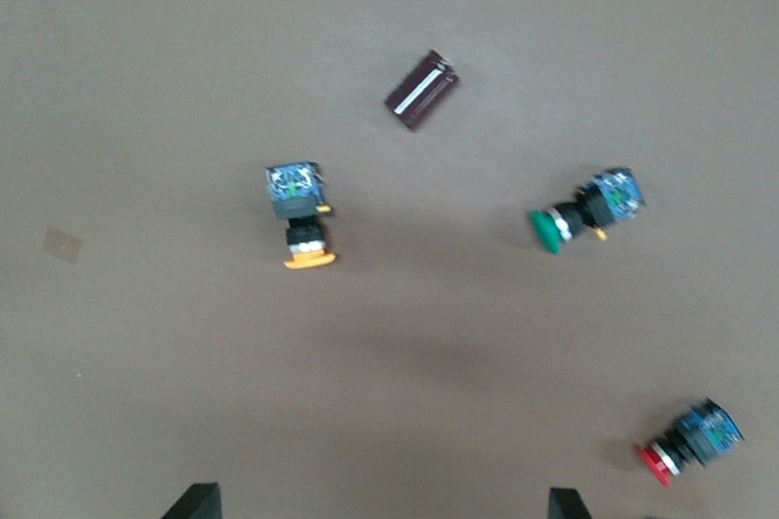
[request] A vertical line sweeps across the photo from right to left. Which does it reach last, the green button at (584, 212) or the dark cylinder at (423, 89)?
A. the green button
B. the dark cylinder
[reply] B
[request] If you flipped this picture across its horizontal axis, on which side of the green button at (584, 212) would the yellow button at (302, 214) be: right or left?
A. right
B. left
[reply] B
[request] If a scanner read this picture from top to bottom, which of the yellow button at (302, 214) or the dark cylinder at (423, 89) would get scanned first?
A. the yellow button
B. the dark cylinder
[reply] B
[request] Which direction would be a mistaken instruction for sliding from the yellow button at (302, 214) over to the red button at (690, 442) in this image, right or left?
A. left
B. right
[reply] A
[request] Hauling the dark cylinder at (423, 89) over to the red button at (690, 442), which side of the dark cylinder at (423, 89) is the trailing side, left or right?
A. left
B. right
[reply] A
